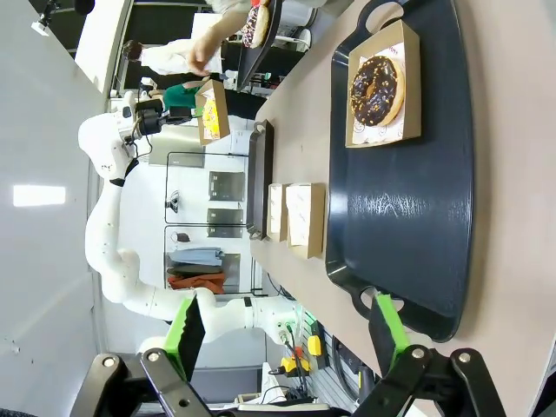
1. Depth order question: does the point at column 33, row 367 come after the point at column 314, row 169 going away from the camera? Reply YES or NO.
YES
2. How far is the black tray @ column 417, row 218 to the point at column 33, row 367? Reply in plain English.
The estimated distance from the point at column 33, row 367 to the black tray @ column 417, row 218 is 121.7 in.
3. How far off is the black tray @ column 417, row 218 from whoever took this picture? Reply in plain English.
The camera sees the black tray @ column 417, row 218 at a depth of 12.8 in.
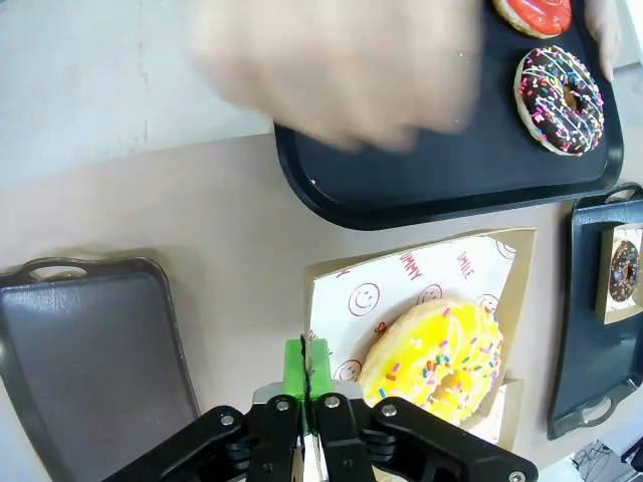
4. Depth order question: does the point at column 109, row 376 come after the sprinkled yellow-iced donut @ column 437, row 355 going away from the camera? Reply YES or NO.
YES
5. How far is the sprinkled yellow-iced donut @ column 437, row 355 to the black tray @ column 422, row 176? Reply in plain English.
The estimated distance from the black tray @ column 422, row 176 to the sprinkled yellow-iced donut @ column 437, row 355 is 5.4 in.
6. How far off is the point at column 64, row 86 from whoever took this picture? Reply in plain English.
The camera sees the point at column 64, row 86 at a depth of 12.6 in.
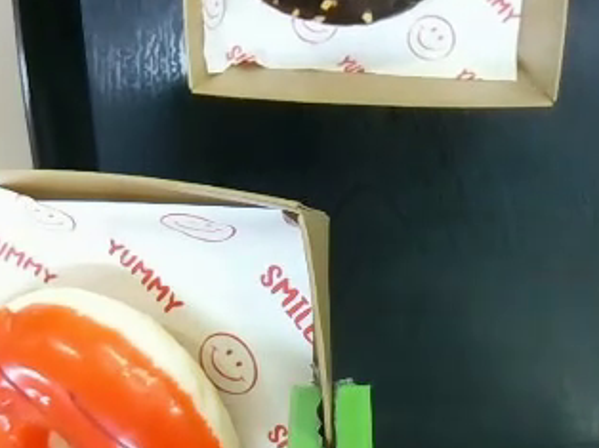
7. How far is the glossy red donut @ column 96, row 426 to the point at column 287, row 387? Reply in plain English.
The estimated distance from the point at column 287, row 387 to the glossy red donut @ column 96, row 426 is 1.7 in.
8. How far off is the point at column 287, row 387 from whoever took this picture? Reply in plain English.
The camera sees the point at column 287, row 387 at a depth of 5.9 in.
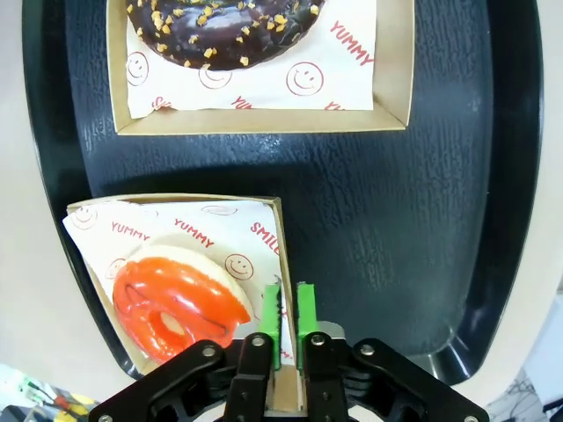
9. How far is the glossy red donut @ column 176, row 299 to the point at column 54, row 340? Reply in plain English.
The estimated distance from the point at column 54, row 340 to the glossy red donut @ column 176, row 299 is 9.8 in.
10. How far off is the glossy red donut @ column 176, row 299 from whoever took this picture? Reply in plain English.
The camera sees the glossy red donut @ column 176, row 299 at a depth of 5.6 in.
